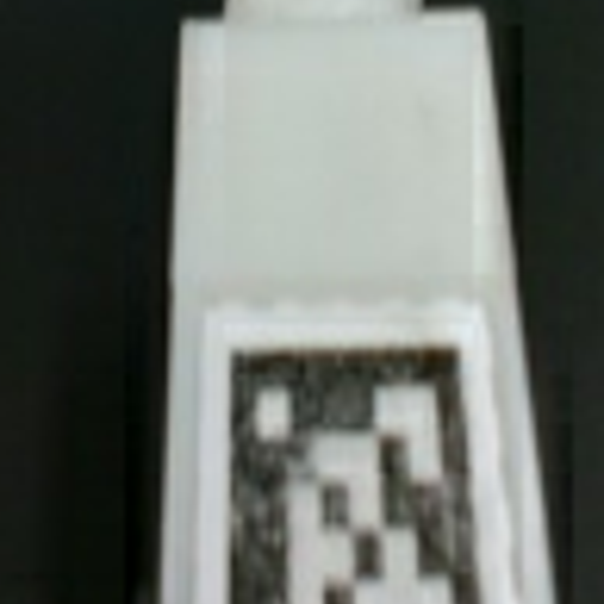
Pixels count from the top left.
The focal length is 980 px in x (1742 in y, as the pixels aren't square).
The spot at pixel (551, 476) is at a depth of 114 mm.
The spot at pixel (21, 221) is at a depth of 124 mm.
From where the picture was taken, the spot at pixel (594, 152) is about 130 mm away.
